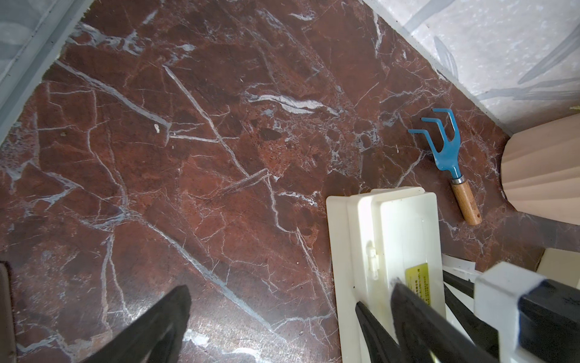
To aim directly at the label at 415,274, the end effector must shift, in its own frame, down.
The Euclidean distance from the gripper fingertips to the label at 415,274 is 17 cm.
